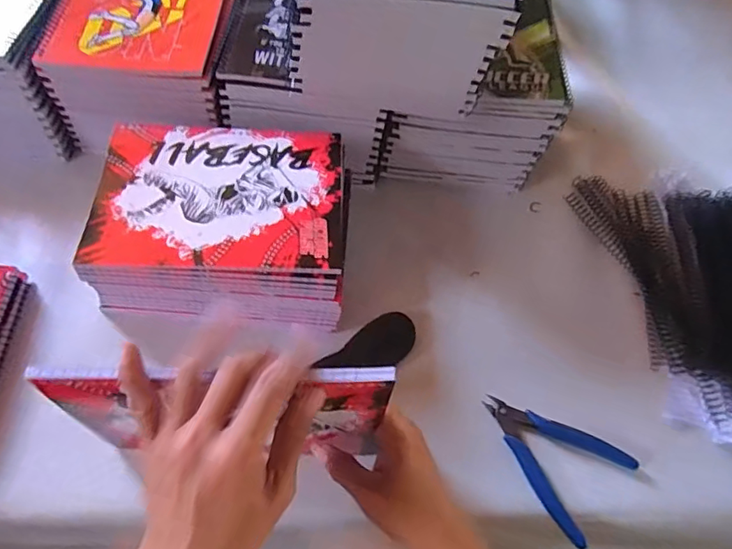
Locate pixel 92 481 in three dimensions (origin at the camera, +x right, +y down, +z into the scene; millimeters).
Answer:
(-208, 158, 385)

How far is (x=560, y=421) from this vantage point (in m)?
0.424

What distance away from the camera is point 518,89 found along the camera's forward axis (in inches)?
18.58

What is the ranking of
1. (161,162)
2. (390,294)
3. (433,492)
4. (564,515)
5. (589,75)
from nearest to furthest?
(433,492) → (564,515) → (161,162) → (390,294) → (589,75)

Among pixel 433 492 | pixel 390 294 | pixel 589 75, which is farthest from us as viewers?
pixel 589 75

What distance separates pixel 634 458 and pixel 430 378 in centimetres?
17.2

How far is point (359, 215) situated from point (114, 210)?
222 mm

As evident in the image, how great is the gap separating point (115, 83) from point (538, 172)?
439 mm

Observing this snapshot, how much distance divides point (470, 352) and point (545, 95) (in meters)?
0.246

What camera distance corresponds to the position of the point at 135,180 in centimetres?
41.7

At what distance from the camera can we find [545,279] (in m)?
0.495

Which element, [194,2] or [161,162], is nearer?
[161,162]

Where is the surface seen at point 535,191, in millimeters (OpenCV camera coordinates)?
(185, -90, 553)

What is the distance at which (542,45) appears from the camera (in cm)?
50.2

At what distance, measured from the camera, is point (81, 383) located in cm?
27.9

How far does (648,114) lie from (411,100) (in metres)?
0.384

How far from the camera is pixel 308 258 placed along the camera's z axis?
39.4 cm

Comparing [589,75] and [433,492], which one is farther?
[589,75]

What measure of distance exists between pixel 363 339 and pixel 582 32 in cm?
53.2

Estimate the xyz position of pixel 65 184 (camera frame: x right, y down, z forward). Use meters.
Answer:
(-0.308, -0.092, 0.517)

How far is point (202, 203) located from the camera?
1.354 feet

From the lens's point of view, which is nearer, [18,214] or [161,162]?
[161,162]

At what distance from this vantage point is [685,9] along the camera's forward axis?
74.6 cm
